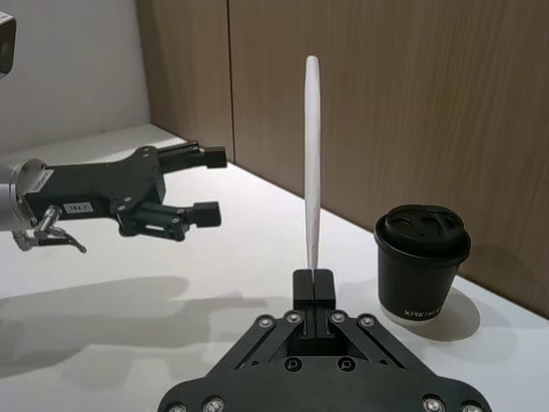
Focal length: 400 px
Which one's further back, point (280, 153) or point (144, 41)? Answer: point (144, 41)
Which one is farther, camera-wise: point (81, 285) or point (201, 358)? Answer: point (81, 285)
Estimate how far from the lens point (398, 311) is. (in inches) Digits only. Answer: 15.6
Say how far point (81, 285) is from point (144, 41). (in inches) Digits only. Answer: 26.0
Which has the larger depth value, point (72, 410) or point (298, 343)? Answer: point (72, 410)
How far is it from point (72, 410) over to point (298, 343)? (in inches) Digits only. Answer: 11.4
